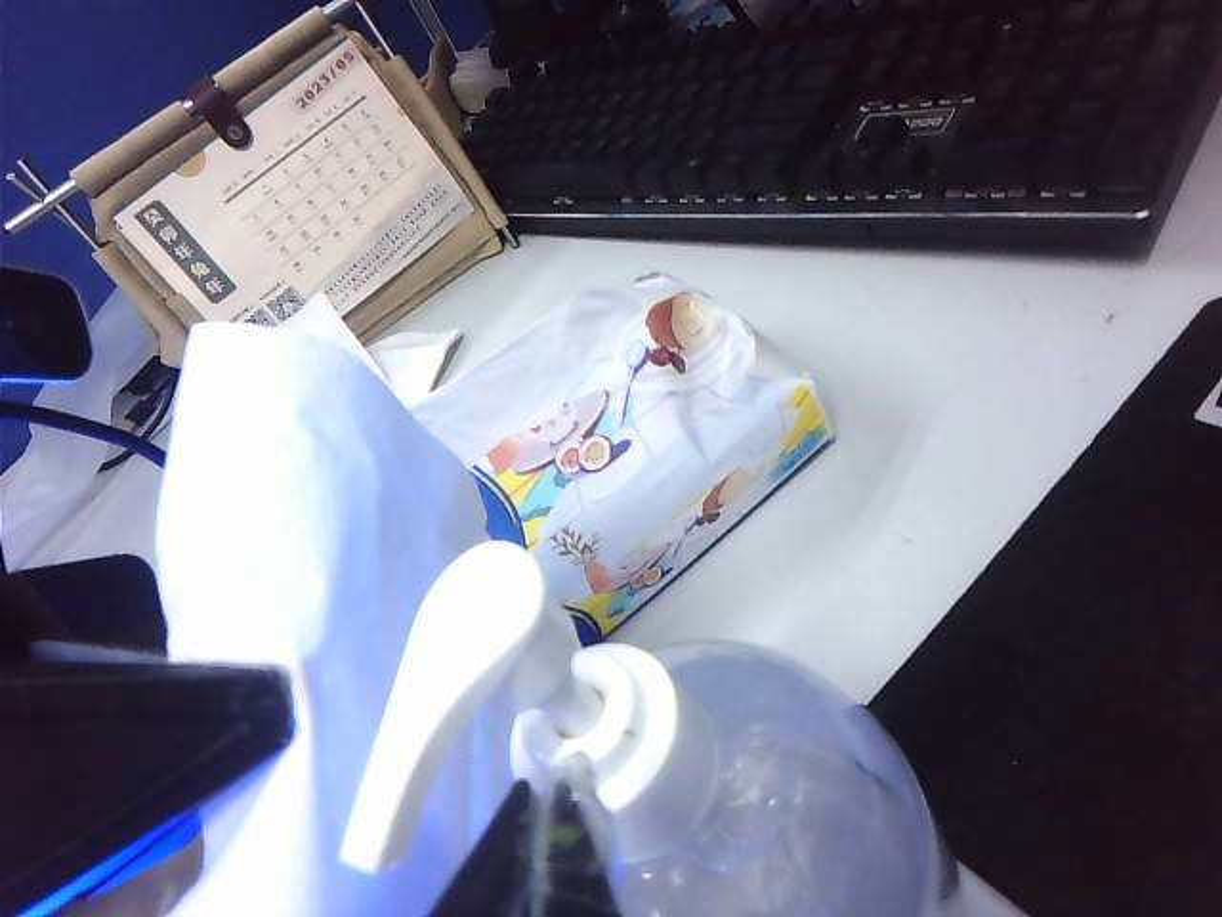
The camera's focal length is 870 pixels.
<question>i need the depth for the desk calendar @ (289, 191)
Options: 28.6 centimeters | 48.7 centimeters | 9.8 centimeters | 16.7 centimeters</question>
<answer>48.7 centimeters</answer>
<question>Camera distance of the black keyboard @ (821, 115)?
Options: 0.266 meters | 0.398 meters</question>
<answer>0.398 meters</answer>
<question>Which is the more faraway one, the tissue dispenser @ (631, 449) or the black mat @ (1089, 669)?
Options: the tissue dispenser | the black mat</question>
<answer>the tissue dispenser</answer>
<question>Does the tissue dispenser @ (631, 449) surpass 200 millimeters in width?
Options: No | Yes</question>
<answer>No</answer>
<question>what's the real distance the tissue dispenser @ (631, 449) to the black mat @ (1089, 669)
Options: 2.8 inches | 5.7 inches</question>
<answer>5.7 inches</answer>
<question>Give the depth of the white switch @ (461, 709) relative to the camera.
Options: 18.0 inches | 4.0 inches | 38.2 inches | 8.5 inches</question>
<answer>4.0 inches</answer>
